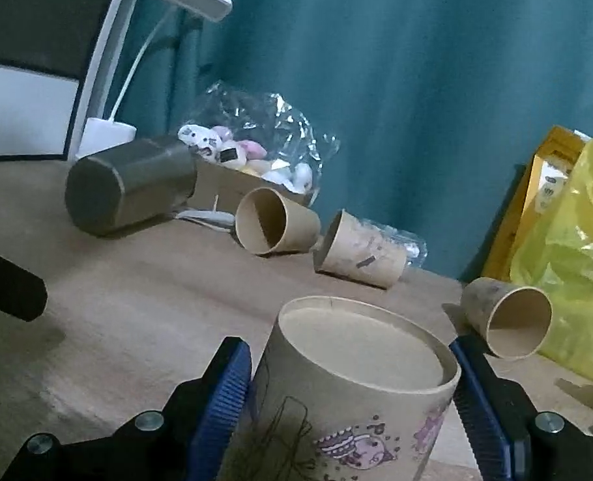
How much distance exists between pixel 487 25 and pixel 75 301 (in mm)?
614

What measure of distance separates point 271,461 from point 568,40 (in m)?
0.68

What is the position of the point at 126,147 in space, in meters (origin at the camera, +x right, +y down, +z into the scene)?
(-0.170, -0.090, 0.365)

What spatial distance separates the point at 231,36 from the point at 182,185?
0.32m

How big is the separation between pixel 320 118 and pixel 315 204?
0.13m

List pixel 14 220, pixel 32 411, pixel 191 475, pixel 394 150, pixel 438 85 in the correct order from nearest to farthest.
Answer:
pixel 191 475 < pixel 32 411 < pixel 14 220 < pixel 438 85 < pixel 394 150

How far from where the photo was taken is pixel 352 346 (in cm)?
10.6

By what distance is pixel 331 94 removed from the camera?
586mm

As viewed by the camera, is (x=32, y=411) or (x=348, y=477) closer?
(x=348, y=477)

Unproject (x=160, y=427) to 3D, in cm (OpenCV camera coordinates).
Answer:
(-2.9, 3.8, 7.4)

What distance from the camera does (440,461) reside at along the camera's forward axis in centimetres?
17.1

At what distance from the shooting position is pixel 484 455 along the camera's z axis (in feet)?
0.24

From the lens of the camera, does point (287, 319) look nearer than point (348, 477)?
No

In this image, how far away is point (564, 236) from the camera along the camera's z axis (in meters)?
0.37

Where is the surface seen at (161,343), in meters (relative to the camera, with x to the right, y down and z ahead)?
(-0.078, 0.058, 0.214)

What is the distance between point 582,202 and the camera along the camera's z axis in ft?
1.17

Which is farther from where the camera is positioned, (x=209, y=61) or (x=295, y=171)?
(x=209, y=61)

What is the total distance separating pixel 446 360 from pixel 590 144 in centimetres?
42.6

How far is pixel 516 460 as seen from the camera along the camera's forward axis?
0.06 metres

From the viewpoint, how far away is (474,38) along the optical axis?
504mm

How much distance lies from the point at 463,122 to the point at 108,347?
0.53 m

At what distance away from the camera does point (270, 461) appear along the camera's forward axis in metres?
0.09

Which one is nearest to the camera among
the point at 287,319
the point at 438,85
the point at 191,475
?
the point at 191,475
